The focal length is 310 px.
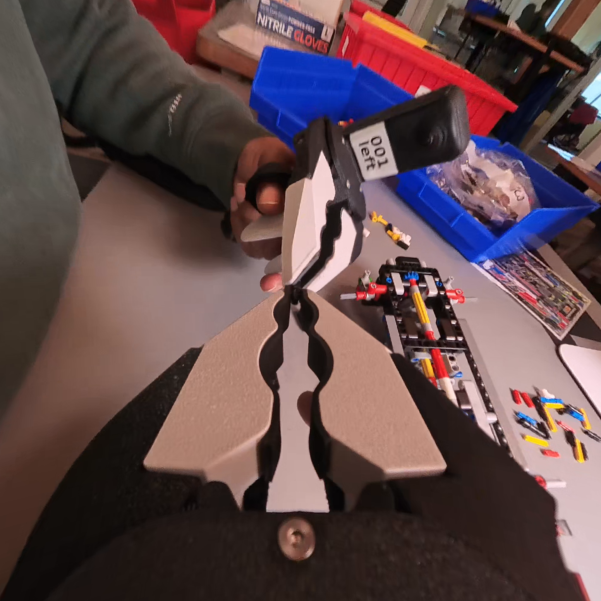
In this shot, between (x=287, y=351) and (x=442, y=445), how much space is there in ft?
0.63

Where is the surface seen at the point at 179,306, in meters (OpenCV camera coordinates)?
(-0.096, 0.005, 0.247)

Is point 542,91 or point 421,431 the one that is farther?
point 542,91

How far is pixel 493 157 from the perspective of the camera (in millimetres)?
578

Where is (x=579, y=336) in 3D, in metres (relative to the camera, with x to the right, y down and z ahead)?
(0.391, 0.052, 0.439)

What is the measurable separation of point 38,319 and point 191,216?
173 millimetres

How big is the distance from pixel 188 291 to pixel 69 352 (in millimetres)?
93

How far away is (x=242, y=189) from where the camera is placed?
0.24 metres

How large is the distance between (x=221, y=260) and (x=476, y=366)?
0.774 ft

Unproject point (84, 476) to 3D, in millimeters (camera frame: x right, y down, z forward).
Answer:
(-43, 35, 59)

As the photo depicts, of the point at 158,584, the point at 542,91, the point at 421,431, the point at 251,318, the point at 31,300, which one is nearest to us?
the point at 158,584

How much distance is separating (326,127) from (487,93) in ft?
2.40

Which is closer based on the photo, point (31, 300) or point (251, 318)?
point (251, 318)

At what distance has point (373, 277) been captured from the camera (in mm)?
365

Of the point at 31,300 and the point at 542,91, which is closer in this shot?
the point at 31,300

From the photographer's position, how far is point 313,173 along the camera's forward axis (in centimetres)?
18.5

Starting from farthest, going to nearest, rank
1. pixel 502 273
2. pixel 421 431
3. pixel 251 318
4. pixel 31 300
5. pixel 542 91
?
pixel 542 91
pixel 502 273
pixel 31 300
pixel 251 318
pixel 421 431

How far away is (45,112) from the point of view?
0.22 metres

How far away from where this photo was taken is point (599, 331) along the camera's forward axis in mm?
471

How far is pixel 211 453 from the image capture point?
6.4cm

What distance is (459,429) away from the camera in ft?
0.23

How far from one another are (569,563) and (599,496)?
0.09 meters

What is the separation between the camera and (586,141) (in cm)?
505.7
